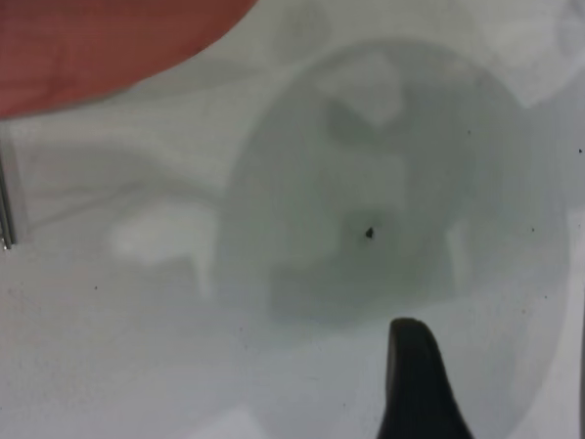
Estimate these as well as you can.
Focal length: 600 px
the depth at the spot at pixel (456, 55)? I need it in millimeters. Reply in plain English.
From where the picture was taken, the spot at pixel (456, 55) is about 300 millimeters away.
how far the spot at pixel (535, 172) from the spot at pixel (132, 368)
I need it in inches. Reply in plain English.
The direct distance between the spot at pixel (535, 172) and the spot at pixel (132, 368) works out to 9 inches.
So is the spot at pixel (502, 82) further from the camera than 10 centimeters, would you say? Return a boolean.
true
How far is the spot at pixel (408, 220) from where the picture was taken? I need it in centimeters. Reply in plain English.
The z-distance from the camera to the spot at pixel (408, 220) is 29 centimeters.
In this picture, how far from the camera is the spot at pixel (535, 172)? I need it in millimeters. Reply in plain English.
The estimated depth of the spot at pixel (535, 172) from the camera is 320 millimeters.
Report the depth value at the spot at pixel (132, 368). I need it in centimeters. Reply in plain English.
The estimated depth of the spot at pixel (132, 368) from the camera is 23 centimeters.
